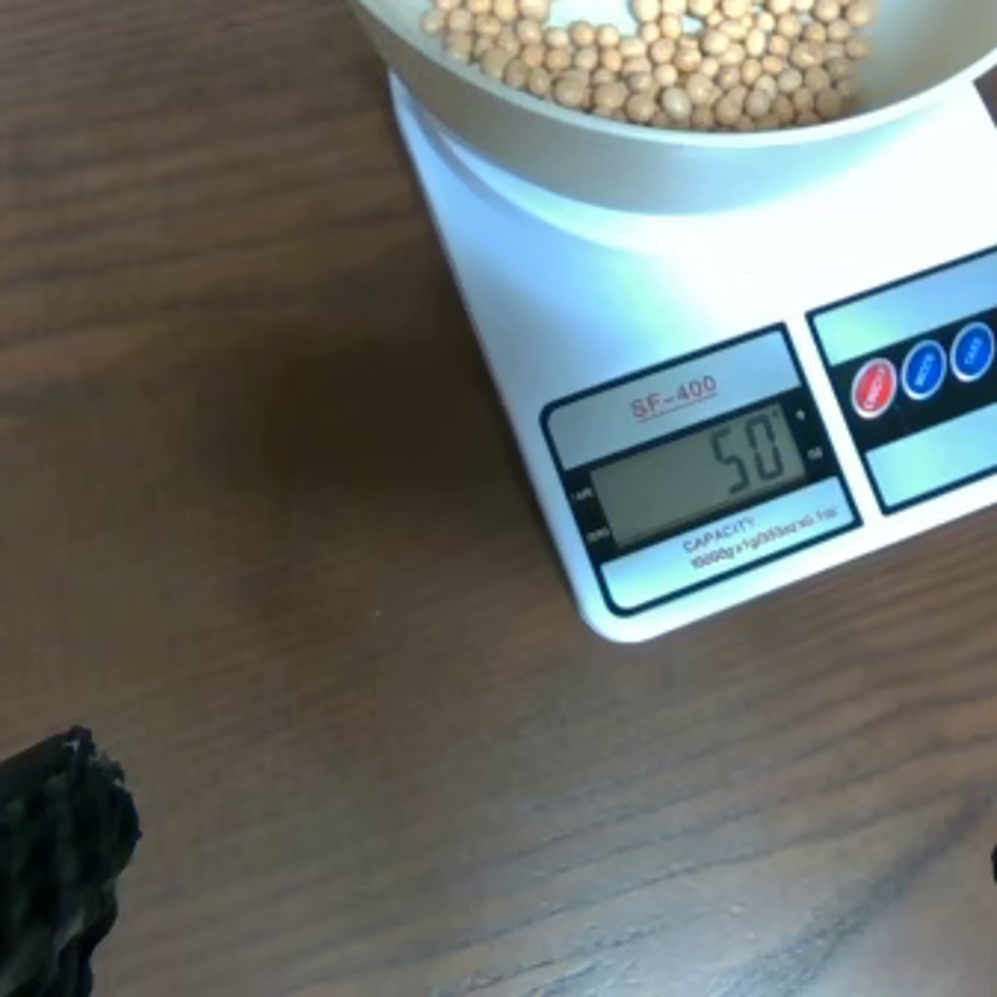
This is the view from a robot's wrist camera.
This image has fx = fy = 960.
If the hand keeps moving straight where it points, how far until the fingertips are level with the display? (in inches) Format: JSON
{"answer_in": 5.7}
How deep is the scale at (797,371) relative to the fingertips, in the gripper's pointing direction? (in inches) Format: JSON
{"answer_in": 6.3}
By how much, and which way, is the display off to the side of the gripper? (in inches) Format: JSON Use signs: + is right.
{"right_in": 1.4}
